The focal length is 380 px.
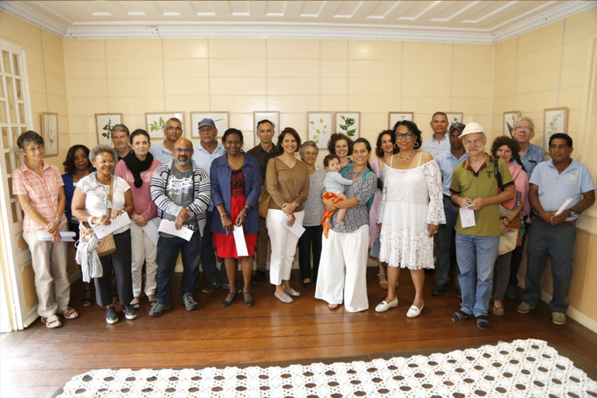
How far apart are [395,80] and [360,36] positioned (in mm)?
738

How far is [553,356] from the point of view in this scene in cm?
243

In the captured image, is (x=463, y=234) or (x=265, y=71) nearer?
(x=463, y=234)

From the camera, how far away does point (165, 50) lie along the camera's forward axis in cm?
488

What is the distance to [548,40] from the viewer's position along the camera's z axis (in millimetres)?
4305

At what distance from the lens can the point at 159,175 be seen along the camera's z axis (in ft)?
11.8

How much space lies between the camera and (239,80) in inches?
197

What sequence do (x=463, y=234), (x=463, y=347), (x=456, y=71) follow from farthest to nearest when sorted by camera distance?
(x=456, y=71), (x=463, y=234), (x=463, y=347)

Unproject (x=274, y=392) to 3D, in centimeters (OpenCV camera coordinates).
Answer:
(-14, 114, 223)

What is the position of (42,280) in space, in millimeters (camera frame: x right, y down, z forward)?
(-2412, 768, 3578)

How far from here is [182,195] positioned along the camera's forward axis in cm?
364

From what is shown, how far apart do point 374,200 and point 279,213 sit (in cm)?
105

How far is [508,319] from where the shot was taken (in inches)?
144

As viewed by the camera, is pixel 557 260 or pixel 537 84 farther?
pixel 537 84

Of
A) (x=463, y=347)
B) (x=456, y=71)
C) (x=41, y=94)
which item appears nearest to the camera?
(x=463, y=347)

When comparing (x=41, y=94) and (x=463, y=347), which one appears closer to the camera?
(x=463, y=347)

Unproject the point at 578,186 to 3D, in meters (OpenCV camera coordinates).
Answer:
(2.55, -0.12, 3.46)

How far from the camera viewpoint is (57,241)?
357 centimetres

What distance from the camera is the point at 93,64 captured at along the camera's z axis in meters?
4.85

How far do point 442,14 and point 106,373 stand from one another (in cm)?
483

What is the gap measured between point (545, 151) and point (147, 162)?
4342 mm

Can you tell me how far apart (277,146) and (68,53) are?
2.97 m

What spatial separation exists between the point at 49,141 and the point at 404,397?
4505 mm
